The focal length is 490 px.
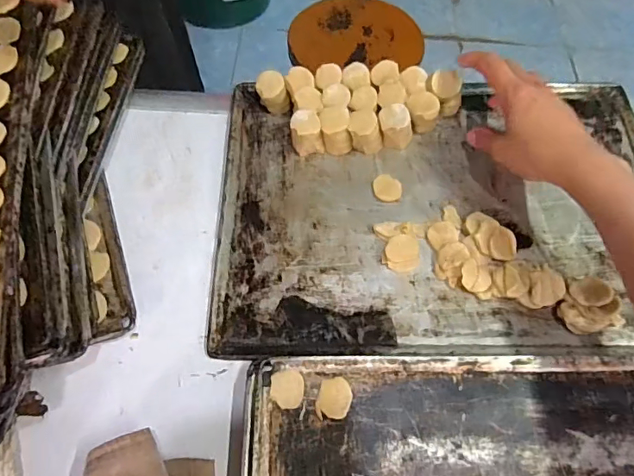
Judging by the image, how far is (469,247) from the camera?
1.554 ft

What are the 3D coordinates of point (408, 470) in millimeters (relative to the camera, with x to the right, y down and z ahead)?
(70, 179, 364)

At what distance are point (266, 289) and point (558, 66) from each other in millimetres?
1723

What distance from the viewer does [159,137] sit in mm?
547

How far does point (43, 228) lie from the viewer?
0.383m

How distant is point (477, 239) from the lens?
0.477 metres

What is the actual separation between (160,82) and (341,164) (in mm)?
351

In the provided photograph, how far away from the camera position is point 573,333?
433 mm

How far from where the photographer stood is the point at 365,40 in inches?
40.84

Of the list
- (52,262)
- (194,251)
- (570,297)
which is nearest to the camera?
(52,262)

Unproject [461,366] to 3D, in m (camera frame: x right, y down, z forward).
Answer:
(0.121, 0.108, 0.402)

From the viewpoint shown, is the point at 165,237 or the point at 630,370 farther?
the point at 165,237

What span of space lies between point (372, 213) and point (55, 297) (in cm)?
29.8

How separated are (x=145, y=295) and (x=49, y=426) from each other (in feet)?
0.433

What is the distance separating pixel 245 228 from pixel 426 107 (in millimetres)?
227

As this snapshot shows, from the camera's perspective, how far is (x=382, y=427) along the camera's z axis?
37.9cm

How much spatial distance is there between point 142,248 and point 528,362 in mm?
367

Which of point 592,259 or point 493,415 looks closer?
point 493,415

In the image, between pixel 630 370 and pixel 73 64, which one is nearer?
pixel 630 370

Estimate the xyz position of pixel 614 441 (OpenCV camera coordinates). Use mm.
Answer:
(235, 161, 376)

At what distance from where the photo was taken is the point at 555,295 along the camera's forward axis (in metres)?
0.434

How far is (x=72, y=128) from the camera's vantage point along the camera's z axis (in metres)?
0.466

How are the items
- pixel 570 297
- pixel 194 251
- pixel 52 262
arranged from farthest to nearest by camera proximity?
pixel 194 251 > pixel 570 297 > pixel 52 262
